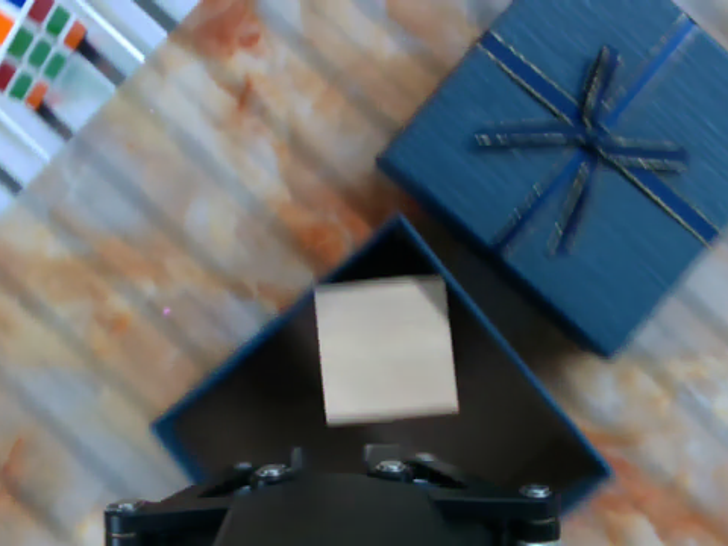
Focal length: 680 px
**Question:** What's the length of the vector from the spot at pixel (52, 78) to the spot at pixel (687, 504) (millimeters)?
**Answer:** 407

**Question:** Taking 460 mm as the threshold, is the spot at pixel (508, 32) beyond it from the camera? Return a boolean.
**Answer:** False

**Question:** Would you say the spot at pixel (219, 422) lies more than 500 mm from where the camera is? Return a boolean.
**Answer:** False

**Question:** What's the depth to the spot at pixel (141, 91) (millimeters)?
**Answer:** 366

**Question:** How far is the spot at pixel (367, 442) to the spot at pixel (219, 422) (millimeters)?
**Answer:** 80

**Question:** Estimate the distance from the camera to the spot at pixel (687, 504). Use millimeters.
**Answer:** 372

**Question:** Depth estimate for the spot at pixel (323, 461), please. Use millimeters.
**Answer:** 366

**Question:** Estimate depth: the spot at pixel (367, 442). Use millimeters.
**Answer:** 365

